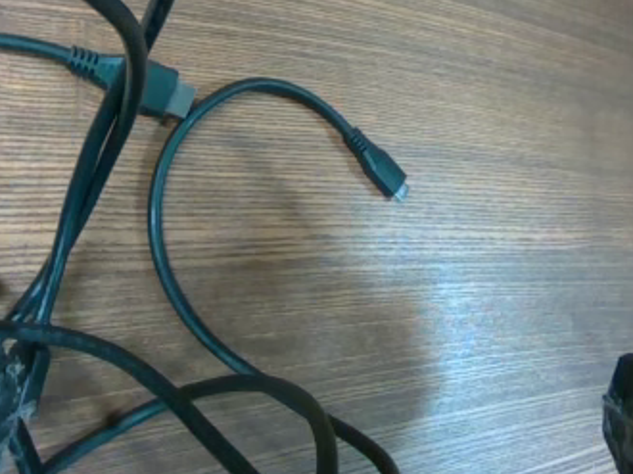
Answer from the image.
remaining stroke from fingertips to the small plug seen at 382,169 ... 21 centimetres
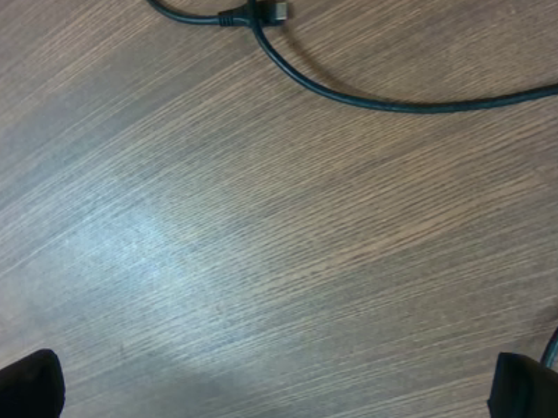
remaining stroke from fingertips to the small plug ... 24 centimetres
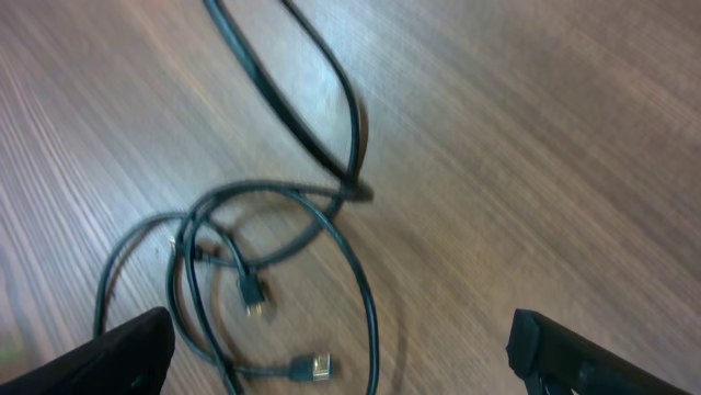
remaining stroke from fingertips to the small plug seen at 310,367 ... 9 centimetres
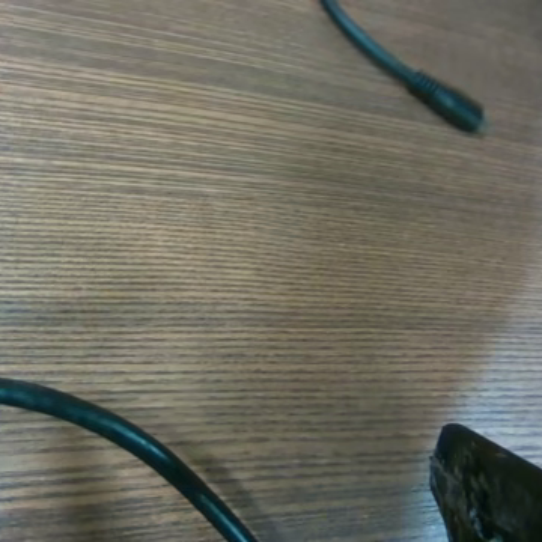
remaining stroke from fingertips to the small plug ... 17 centimetres
